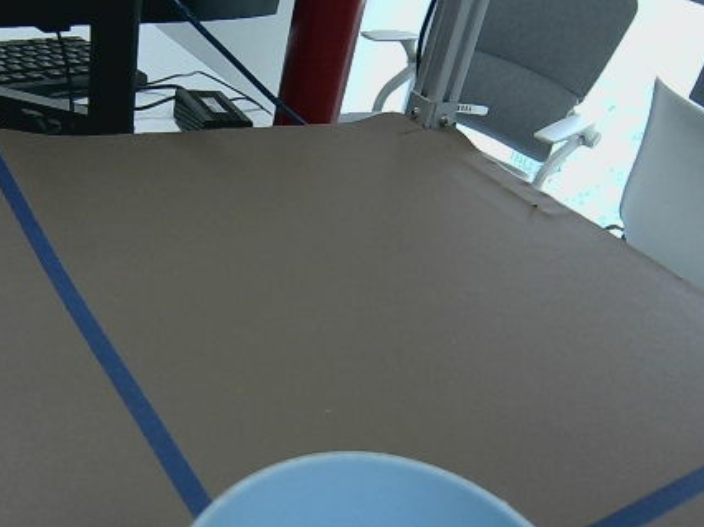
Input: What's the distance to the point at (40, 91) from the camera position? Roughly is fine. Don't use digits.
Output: eighty-one centimetres
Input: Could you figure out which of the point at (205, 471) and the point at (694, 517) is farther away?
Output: the point at (694, 517)
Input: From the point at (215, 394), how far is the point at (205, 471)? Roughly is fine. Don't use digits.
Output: five centimetres
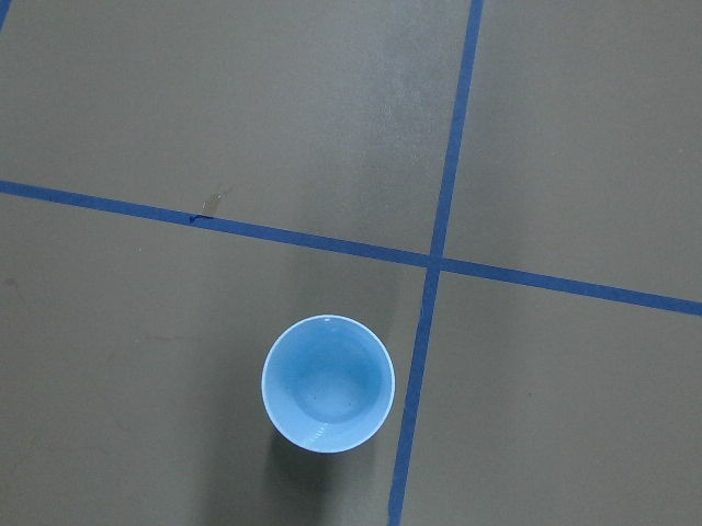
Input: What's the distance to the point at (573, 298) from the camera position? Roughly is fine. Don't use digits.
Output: thirty-eight centimetres
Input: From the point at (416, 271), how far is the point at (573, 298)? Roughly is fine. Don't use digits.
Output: twelve centimetres
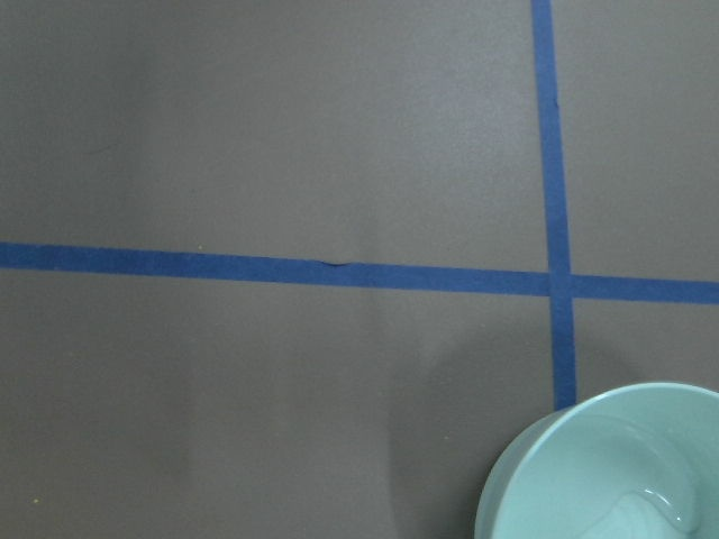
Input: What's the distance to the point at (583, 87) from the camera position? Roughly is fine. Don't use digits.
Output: twenty-three centimetres
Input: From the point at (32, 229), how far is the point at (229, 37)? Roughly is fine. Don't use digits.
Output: eleven centimetres
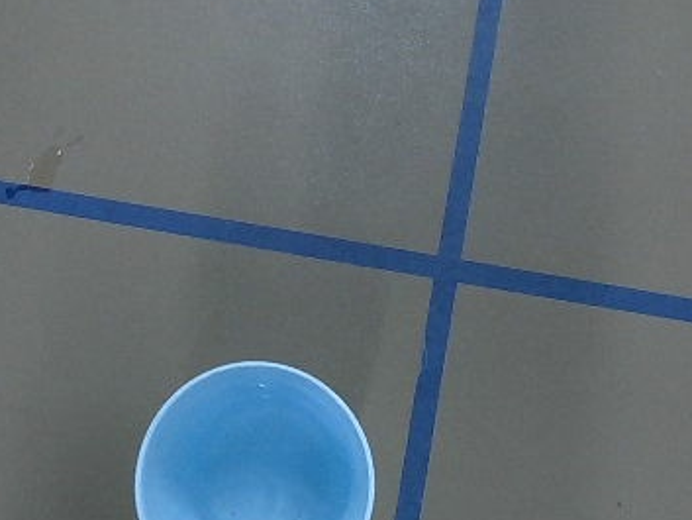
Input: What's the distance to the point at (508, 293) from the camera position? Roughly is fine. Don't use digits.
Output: thirty-nine centimetres
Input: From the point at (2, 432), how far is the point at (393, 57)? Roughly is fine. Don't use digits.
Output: twenty-three centimetres
